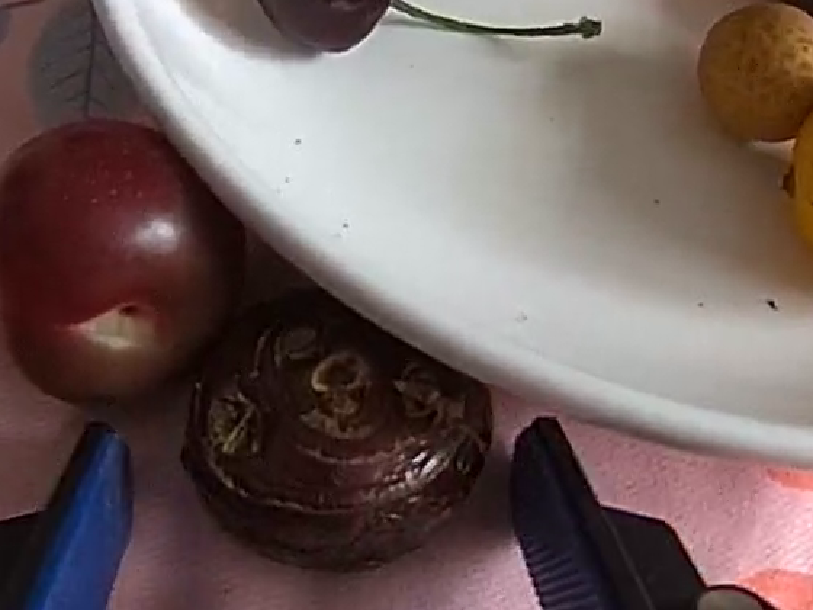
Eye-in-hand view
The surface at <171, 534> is 0 cm above the table.
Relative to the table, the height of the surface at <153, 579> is 0 cm.
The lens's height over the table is 12 cm.
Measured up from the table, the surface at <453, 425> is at 2 cm.
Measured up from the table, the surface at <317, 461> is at 2 cm.
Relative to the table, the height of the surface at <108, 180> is 3 cm.
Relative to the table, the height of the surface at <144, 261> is 3 cm.
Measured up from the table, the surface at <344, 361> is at 2 cm.
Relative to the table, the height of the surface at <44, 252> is 3 cm.
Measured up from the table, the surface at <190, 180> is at 3 cm.
